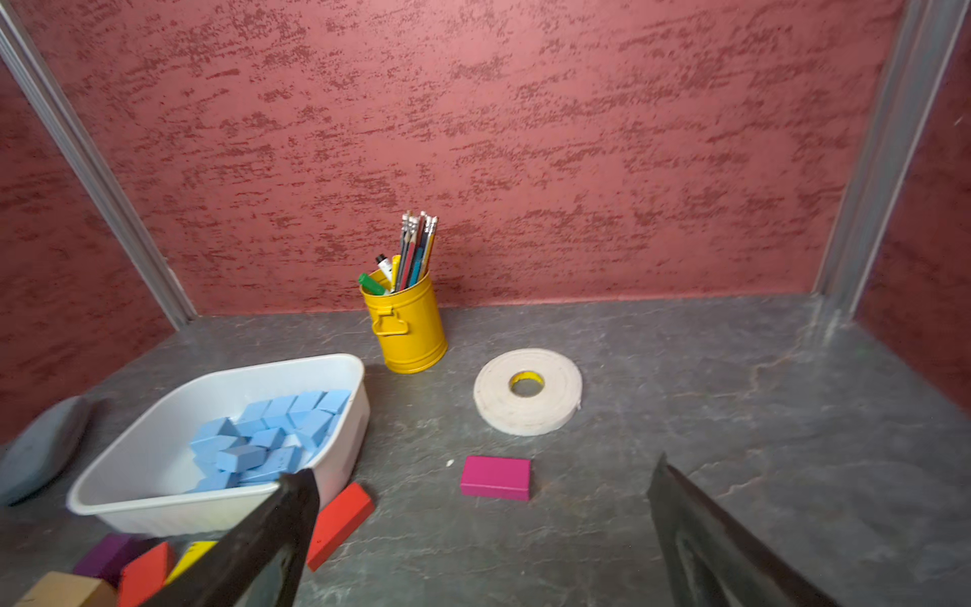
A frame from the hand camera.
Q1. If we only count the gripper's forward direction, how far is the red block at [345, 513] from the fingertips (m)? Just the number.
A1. 0.122

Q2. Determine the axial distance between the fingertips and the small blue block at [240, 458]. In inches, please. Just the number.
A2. 6.6

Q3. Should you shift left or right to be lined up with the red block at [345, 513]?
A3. left

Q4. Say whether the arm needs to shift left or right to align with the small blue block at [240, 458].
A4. left

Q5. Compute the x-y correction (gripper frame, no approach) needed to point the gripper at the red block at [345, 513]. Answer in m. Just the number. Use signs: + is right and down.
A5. [-0.117, 0.199]

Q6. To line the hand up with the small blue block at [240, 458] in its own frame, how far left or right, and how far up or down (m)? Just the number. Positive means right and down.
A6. [-0.236, 0.193]

